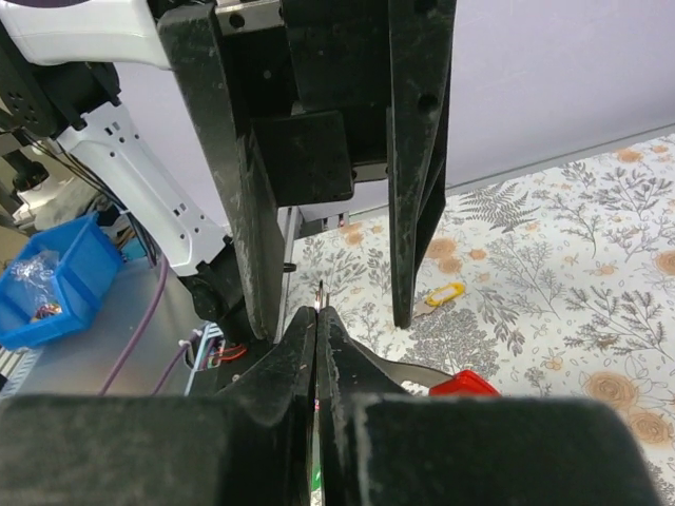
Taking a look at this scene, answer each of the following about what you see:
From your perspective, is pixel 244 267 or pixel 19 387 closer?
pixel 244 267

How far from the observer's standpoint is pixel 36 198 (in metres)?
1.270

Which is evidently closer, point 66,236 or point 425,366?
point 425,366

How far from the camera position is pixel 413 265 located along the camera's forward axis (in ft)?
0.548

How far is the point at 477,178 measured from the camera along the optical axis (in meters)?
0.766

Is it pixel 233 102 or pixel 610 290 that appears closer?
pixel 233 102

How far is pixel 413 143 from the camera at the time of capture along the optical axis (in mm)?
166

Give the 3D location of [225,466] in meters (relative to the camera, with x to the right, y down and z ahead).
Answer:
(-0.008, 0.015, 0.031)

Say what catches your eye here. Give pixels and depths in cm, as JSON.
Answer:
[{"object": "blue bin", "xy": [51, 280], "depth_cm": 76.1}, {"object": "yellow-tagged key", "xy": [440, 297], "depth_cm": 56.5}]

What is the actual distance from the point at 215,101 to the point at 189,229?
35.4 cm

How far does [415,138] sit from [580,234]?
1.613ft

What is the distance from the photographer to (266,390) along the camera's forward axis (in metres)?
0.079

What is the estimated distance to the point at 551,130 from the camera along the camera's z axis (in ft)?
2.540

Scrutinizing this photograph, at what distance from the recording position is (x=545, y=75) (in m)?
0.719

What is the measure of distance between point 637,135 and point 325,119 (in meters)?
0.723

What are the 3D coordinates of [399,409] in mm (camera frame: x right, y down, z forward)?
(4, 11, 33)

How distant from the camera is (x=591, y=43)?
0.691m

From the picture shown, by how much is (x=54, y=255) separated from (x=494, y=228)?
0.706 m
